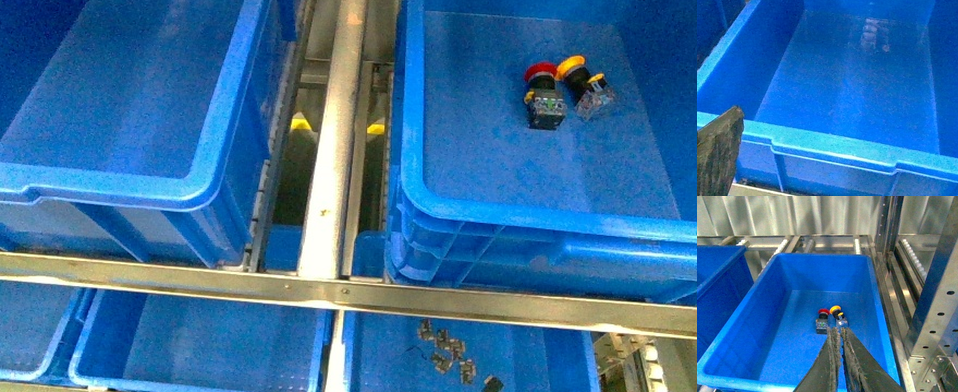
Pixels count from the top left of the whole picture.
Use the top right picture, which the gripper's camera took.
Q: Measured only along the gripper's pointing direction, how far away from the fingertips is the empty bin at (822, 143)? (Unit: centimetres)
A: The approach depth from the fingertips to the empty bin at (822, 143) is about 11.7 cm.
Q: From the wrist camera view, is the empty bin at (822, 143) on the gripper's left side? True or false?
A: True.
